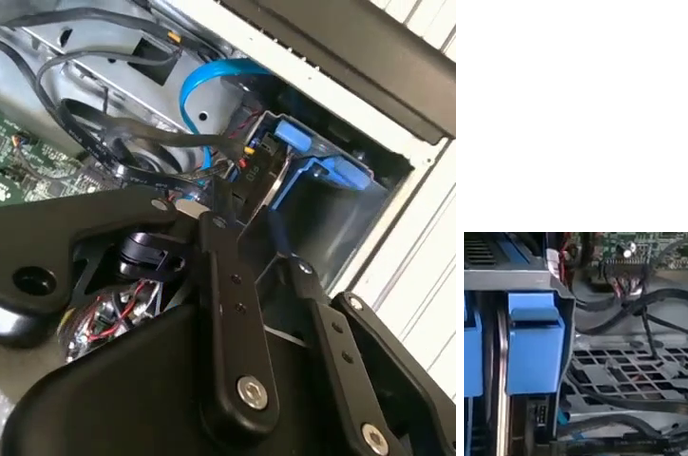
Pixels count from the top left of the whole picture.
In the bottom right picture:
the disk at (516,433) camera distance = 7.0 inches
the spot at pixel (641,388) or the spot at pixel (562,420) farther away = the spot at pixel (641,388)
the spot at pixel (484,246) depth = 7.7 inches
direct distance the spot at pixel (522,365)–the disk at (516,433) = 1.3 inches
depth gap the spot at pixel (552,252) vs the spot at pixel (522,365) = 2.4 inches
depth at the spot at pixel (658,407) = 10.4 inches
